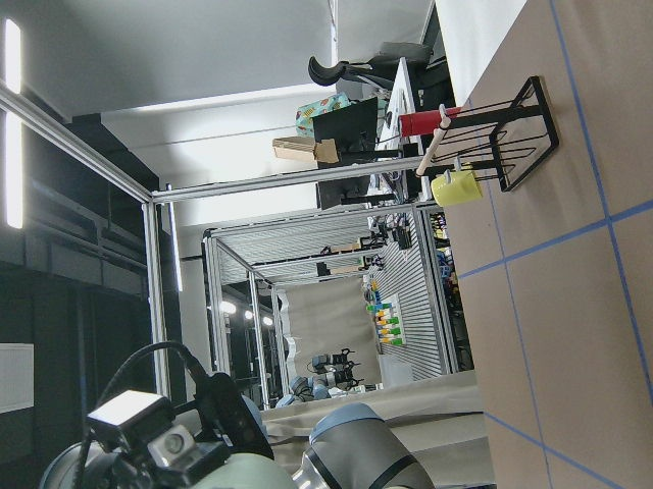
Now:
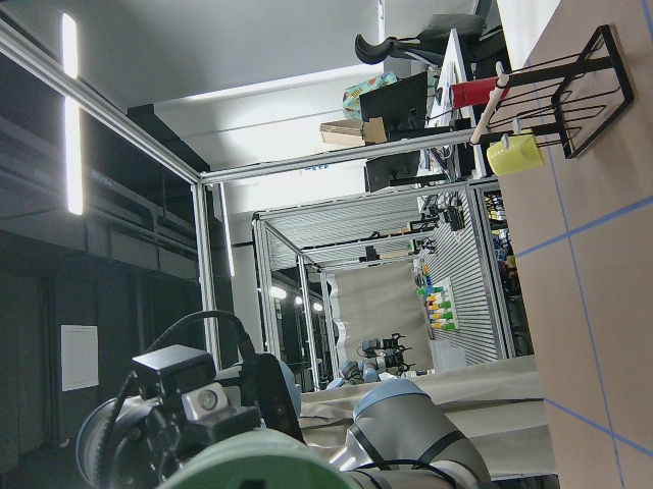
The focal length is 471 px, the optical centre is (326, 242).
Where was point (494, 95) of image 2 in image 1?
[437, 134]
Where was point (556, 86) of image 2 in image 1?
[493, 126]
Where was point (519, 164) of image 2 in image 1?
[460, 197]
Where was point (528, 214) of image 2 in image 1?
[469, 239]
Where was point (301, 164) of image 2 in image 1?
[254, 185]
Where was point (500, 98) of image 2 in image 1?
[443, 136]
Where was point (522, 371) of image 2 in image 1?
[464, 385]
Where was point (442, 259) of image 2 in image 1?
[390, 276]
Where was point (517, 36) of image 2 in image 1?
[460, 72]
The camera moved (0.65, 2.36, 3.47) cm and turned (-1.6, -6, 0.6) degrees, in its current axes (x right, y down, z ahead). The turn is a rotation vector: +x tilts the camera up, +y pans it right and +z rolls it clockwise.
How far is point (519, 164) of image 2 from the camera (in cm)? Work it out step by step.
Match in image 1: (460, 197)
Lens distortion: small
Without the rotation = (460, 197) rotated by (1.6, 6, -0.6) degrees = (515, 180)
Shift in y = 180 - 164 = 16 px
Pixels from centre = 180 - 242 = -62 px
Depth = (focal length * move down - pixels from centre * move ahead) / shift = (471 * 2.36 - (-62) * 3.47) / 16 = (1111.56 - (-215.14)) / 16 = 1326.7 / 16 = 82.9 cm
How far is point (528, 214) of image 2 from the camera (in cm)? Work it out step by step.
Match in image 1: (469, 239)
Lens distortion: small
Without the rotation = (469, 239) rotated by (1.6, 6, -0.6) degrees = (525, 224)
Shift in y = 224 - 214 = 10 px
Pixels from centre = 224 - 242 = -18 px
Depth = (focal length * move down - pixels from centre * move ahead) / shift = (471 * 2.36 - (-18) * 3.47) / 10 = (1111.56 - (-62.46)) / 10 = 1174.02 / 10 = 117.4 cm
